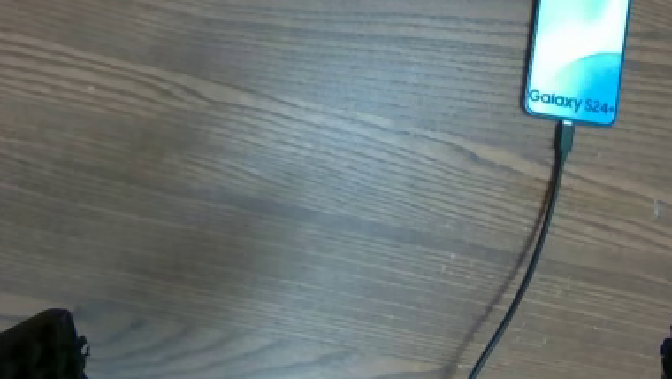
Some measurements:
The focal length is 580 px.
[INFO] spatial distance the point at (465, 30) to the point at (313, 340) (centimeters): 24.6
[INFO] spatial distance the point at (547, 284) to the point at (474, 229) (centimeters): 7.2
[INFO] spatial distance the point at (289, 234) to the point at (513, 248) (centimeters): 16.6
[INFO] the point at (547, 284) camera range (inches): 17.0
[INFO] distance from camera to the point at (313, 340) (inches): 16.1
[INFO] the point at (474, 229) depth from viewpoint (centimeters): 42.1
